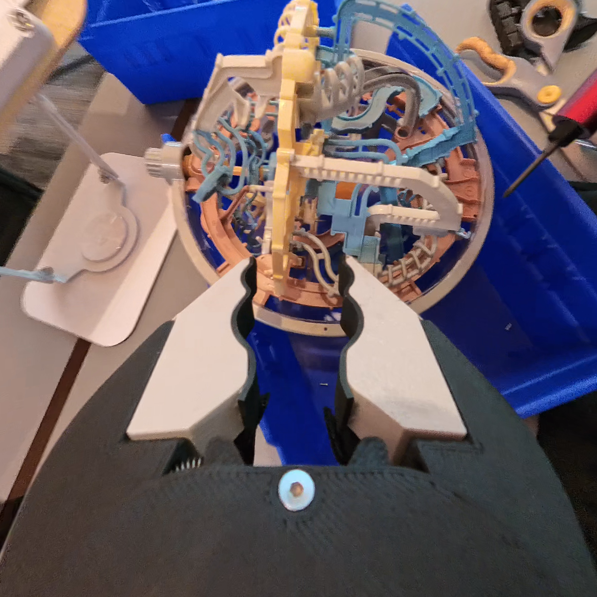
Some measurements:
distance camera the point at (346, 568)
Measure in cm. 4.2 cm
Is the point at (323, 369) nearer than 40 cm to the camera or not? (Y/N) Y
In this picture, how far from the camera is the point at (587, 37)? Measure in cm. 27.0 cm
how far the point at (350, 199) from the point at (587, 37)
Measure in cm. 34.6 cm
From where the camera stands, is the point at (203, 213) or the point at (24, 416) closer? the point at (203, 213)
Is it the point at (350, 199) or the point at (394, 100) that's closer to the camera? the point at (350, 199)
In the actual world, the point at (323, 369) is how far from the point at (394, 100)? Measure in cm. 21.4 cm
